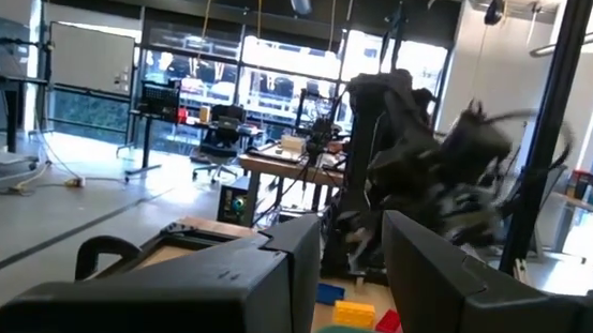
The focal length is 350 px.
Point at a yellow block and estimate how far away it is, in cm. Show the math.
Position in the image: (354, 314)
Edges: (333, 311), (374, 317)
Size in the image = sqrt((374 - 333)**2 + (317 - 311)**2) = 41 px
True size ~ 6.6 cm
Depth = focal length * true size / size in the image = 350 * 6.6 / 41 = 56.3 cm
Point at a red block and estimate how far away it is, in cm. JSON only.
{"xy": [385, 323], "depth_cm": 57.2}
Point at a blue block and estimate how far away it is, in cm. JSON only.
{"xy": [330, 292], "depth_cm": 62.8}
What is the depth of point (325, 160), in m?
2.194
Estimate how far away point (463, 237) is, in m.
0.340
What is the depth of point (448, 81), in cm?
454.2
